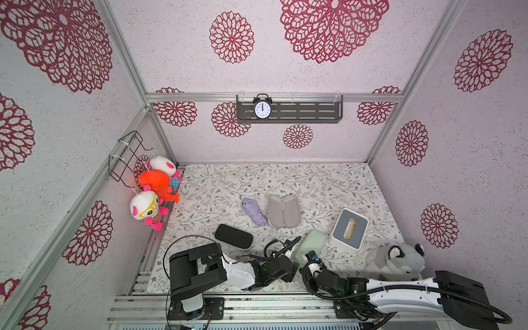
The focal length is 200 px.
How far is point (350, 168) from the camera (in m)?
1.227
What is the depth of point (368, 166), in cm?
124.3
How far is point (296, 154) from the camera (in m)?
1.253
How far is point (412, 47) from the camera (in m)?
0.812
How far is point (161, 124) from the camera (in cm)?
106.5
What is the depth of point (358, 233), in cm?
91.8
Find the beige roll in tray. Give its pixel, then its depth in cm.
(348, 233), 92.9 cm
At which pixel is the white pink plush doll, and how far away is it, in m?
(160, 163), 0.955 m
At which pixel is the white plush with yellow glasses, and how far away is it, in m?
(145, 205), 0.815 m
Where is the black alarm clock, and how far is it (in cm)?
(263, 109), 91.9 cm
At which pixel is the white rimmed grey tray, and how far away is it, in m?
(349, 230), 0.942 m
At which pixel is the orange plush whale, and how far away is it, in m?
(158, 181), 0.897 m
